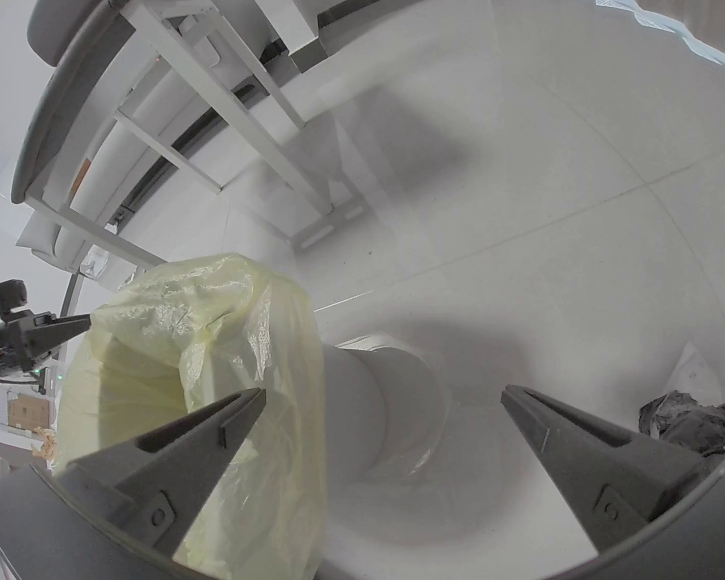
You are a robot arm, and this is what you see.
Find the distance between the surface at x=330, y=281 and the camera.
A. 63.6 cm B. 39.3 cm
B.
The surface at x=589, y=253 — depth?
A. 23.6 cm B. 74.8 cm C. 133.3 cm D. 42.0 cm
A.
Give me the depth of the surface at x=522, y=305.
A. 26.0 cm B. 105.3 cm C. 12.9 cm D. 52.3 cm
A.
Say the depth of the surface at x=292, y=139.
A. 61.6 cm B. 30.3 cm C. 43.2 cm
A.
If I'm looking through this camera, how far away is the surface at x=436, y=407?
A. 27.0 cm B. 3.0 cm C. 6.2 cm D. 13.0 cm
A.
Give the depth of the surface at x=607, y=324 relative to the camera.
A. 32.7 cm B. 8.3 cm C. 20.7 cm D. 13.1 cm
C.
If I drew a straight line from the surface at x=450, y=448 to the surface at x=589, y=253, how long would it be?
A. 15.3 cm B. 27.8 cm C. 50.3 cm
B.
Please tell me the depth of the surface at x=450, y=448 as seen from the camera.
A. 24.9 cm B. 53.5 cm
A.
